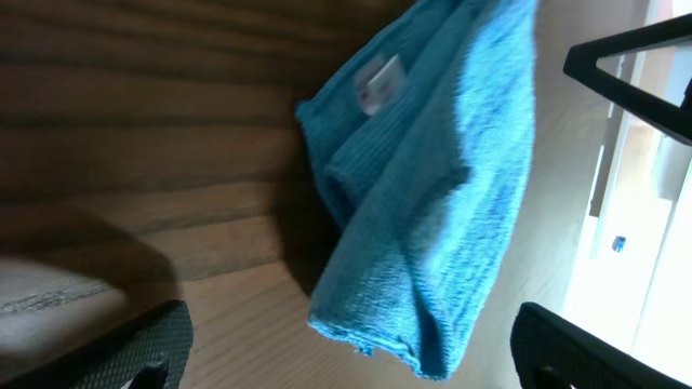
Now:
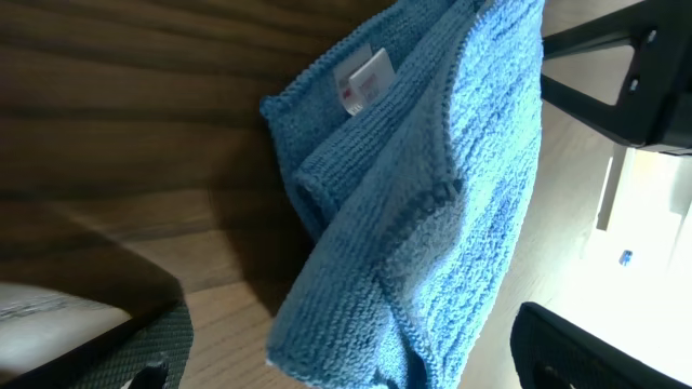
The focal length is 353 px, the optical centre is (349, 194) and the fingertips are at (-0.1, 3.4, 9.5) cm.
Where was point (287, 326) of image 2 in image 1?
[330, 291]
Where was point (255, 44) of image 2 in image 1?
[291, 58]
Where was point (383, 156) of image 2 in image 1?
[400, 150]
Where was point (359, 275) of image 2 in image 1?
[388, 248]
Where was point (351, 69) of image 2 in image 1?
[368, 75]
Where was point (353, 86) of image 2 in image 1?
[371, 90]
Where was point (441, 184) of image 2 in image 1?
[455, 171]
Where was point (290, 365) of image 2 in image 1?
[335, 321]
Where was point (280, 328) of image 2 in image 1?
[324, 293]
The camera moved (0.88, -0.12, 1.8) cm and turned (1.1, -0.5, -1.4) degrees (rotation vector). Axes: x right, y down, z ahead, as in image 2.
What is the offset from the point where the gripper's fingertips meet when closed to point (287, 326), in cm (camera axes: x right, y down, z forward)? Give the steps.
Match in image 1: (330, 291)
Lens distortion: small
With the camera's turn undone = (330, 291) rotated by (-1.1, 0.5, 1.4) degrees = (331, 298)
Disparity in x = 331 - 287 = 44 px
Pixels from centre = 331 - 349 = -18 px
Depth = (focal length * move right - pixels from centre * move ahead) / disparity = (353 * 0.88 - (-18) * 1.8) / 44 = (310.64 - (-32.4)) / 44 = 343.04 / 44 = 7.8 cm
Right of the camera = (x - centre x) * depth / focal length = (287 - 349) * 7.8 / 353 = -1.4 cm
Down from the camera = (y - centre y) * depth / focal length = (326 - 194) * 7.8 / 353 = 2.9 cm
Offset = (right, down, depth) - fingertips = (-1.4, 2.9, 7.8) - (-0.1, 3.4, 9.5) = (-1.3, -0.5, -1.7) cm
Between the fingers? maybe
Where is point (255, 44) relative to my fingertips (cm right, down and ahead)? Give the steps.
Match in image 1: (291, 58)
Lens distortion: small
With the camera's turn undone = (291, 58) rotated by (-1.1, 0.5, 1.4) degrees = (298, 65)
Disparity in x = 298 - 255 = 43 px
Pixels from centre = 298 - 349 = -51 px
Depth = (focal length * move right - pixels from centre * move ahead) / disparity = (353 * 0.88 - (-51) * 1.8) / 43 = (310.64 - (-91.8)) / 43 = 402.44 / 43 = 9.4 cm
Right of the camera = (x - centre x) * depth / focal length = (255 - 349) * 9.4 / 353 = -2.5 cm
Down from the camera = (y - centre y) * depth / focal length = (44 - 194) * 9.4 / 353 = -4.0 cm
Offset = (right, down, depth) - fingertips = (-2.5, -4.0, 9.4) - (-0.1, 3.4, 9.5) = (-2.4, -7.4, -0.1) cm
Between the fingers? no
